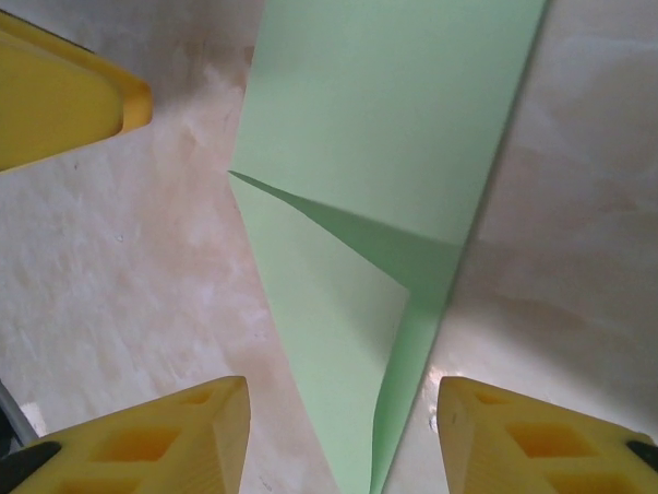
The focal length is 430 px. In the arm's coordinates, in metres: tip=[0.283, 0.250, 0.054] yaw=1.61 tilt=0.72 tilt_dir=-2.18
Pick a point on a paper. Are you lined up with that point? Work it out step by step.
Paper: pixel (386, 75)
Spot straight below the gripper: (426, 349)
Gap right in the picture ≈ -0.012 m
Gap up in the picture ≈ 0.082 m
Picture right, in the arm's axes = (cos(yaw), sin(yaw)) = (cos(1.61), sin(1.61)) = (-0.039, 0.999)
Picture up, in the arm's axes = (-sin(yaw), cos(yaw)) = (-0.999, -0.039)
Move = gap right * picture right + gap up * picture up = -0.012 * (-0.039, 0.999) + 0.082 * (-0.999, -0.039) = (-0.081, -0.015) m
Goal = tip + move = (0.283, 0.250) + (-0.081, -0.015) = (0.202, 0.235) m
Distance to move = sqrt((-0.081)^2 + (-0.015)^2) = 0.082 m
Lined up (within 0.02 m)? 0.082 >= 0.02, so no
